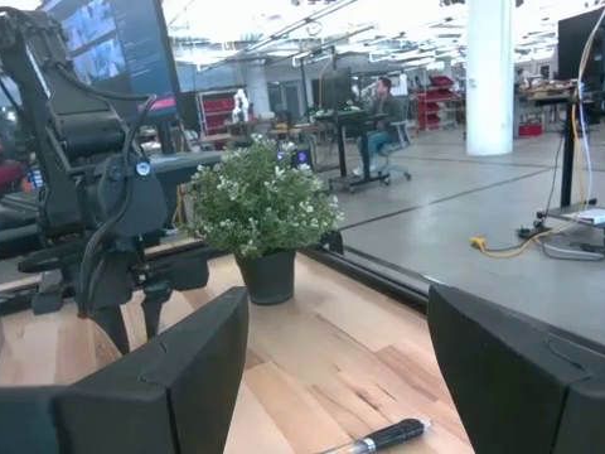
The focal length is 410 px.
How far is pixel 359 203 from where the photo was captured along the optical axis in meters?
4.504

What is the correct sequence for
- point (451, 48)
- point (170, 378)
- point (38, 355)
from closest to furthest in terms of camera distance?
point (170, 378) < point (38, 355) < point (451, 48)

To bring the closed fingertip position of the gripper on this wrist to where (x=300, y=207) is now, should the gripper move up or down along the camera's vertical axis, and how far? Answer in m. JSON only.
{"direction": "up", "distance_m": 0.043}

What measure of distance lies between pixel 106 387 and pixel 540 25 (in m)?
5.815

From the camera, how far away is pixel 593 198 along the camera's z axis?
3.284 m

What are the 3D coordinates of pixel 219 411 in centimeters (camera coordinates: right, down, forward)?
(-1.6, 3.7, 8.0)

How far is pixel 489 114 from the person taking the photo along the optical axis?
15.943 feet

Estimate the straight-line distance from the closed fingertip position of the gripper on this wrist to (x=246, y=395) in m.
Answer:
0.318

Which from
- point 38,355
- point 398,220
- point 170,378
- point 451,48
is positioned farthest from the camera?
point 451,48

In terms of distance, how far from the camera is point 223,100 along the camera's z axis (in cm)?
468.1

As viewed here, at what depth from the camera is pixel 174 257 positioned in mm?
777

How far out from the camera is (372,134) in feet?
16.875

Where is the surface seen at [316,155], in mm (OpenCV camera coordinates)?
(182, -898, 5168)

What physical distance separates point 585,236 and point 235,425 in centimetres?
325.1

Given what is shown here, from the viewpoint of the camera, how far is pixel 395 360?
16.26 inches

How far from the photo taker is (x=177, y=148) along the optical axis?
1.580 meters

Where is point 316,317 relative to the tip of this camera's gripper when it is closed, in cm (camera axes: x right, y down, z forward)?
(0.9, 9.5, 40.8)

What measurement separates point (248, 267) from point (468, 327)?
18.76 inches

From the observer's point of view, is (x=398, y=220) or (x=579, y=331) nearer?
(x=579, y=331)

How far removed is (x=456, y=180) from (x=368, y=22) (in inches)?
87.90

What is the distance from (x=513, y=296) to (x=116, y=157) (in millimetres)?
2321

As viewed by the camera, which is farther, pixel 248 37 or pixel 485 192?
pixel 248 37

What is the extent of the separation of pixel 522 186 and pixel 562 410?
488.2cm

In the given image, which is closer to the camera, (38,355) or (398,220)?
(38,355)

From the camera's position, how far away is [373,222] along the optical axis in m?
3.817

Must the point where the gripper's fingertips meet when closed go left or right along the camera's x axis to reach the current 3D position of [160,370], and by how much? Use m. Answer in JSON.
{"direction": "left", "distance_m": 0.031}

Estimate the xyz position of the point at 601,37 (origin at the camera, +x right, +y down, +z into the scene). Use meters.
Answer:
(1.859, -1.178, 2.533)
